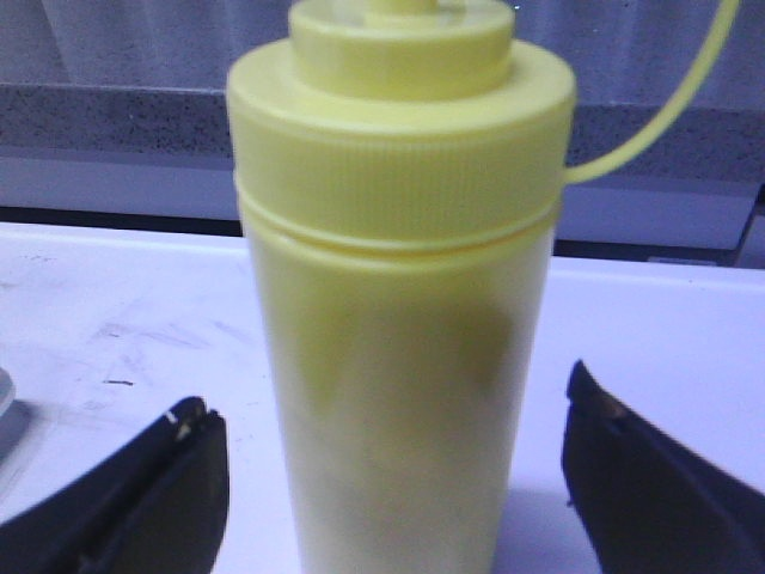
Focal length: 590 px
planar fingertip move to the bottle:
Right 0.0 centimeters, up 6.0 centimeters.
the bottle depth from viewpoint:
8.7 centimeters.
